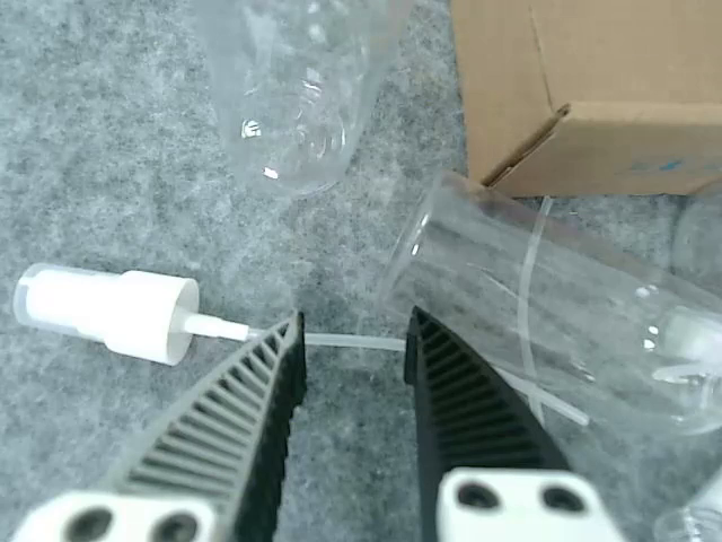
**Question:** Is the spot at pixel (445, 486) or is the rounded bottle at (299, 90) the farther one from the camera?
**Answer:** The rounded bottle at (299, 90)

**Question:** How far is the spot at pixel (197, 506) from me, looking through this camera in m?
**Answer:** About 0.074 m

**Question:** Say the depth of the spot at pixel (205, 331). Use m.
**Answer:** About 0.153 m

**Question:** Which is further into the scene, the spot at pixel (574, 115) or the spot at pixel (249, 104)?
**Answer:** The spot at pixel (249, 104)

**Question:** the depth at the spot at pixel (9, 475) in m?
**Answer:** About 0.151 m

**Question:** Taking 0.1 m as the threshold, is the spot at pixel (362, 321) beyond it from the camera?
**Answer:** Yes

